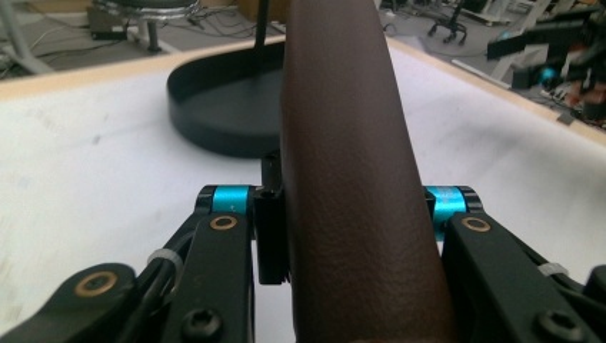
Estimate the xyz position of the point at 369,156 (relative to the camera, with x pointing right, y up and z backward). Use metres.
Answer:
(0.016, 0.004, -0.074)

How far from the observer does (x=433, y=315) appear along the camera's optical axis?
6.1cm

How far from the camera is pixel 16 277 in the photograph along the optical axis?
0.169 m

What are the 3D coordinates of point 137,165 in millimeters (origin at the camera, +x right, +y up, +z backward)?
(-132, 5, -247)

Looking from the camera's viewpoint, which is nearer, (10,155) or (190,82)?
(10,155)

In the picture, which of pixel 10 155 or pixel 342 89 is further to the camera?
pixel 10 155

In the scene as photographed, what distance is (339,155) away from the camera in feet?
0.245

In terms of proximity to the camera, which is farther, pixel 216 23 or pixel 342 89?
pixel 216 23

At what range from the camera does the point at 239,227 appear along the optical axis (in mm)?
75

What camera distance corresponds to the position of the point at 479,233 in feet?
0.239

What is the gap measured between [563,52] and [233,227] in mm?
428

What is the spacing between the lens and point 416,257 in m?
0.066

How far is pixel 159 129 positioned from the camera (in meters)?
0.285

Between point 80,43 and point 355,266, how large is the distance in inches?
84.47

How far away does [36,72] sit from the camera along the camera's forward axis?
1.291 m

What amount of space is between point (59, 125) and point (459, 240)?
0.318m

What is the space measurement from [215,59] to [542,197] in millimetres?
376

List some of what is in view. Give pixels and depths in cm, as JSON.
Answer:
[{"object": "case", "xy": [350, 165], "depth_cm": 7.3}]
